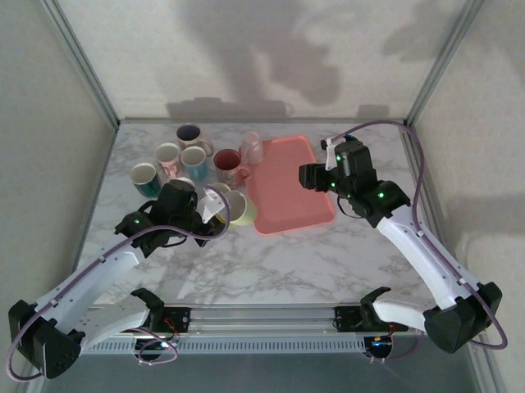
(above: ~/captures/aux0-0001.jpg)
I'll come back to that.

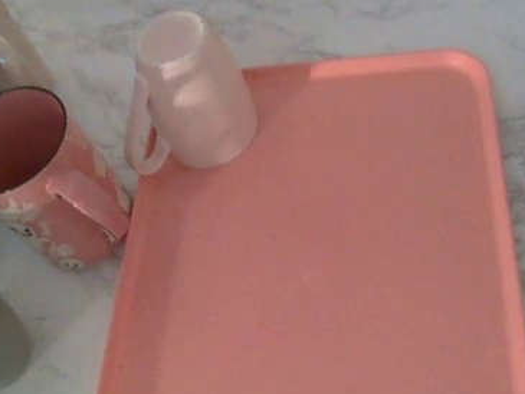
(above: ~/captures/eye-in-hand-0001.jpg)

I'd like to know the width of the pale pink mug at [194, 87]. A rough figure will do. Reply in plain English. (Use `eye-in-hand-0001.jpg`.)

The span of the pale pink mug at [194, 87] from edge to edge is 0.09 m.

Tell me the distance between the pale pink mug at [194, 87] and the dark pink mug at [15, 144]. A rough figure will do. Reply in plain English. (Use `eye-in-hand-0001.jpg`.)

From the pale pink mug at [194, 87] to the dark pink mug at [15, 144] it is 0.14 m.

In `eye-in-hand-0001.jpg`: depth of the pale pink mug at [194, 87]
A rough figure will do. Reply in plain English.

The camera sees the pale pink mug at [194, 87] at a depth of 0.39 m.

